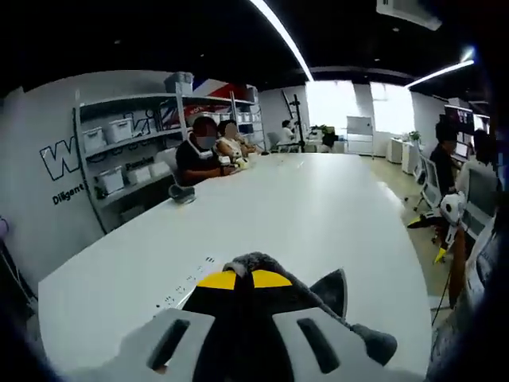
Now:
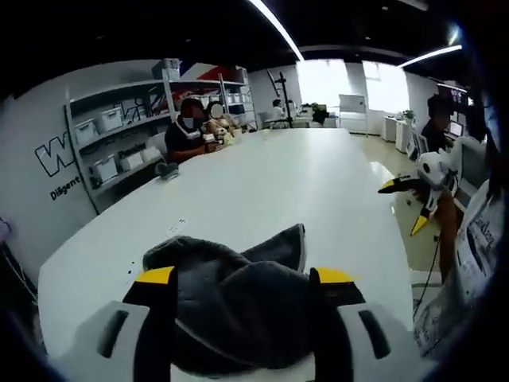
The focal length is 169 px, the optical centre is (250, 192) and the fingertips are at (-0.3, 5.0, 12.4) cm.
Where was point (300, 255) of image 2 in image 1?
[343, 305]
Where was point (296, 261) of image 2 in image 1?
[340, 310]
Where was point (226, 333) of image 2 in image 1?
out of view
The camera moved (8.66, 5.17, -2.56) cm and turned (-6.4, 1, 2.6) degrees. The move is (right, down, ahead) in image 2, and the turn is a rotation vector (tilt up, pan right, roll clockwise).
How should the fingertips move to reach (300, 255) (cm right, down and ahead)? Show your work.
Match in image 1: (343, 305)
Lens distortion: too large to triangulate
Depth by eye ≈ 30.0 cm
Right of the camera ≈ 9.7 cm
Down from the camera ≈ 12.2 cm
Offset = (right, down, depth) - fingertips = (9.7, 12.2, 30.0) - (-0.3, 5.0, 12.4) = (10.0, 7.2, 17.6) cm
Would the fingertips close on that exact spot? no
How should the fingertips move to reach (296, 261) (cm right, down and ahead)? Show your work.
Match in image 1: (340, 310)
Lens distortion: too large to triangulate
Depth by eye ≈ 29.2 cm
Right of the camera ≈ 8.7 cm
Down from the camera ≈ 13.0 cm
Offset = (right, down, depth) - fingertips = (8.7, 13.0, 29.2) - (-0.3, 5.0, 12.4) = (9.0, 8.0, 16.8) cm
Would the fingertips close on that exact spot? no
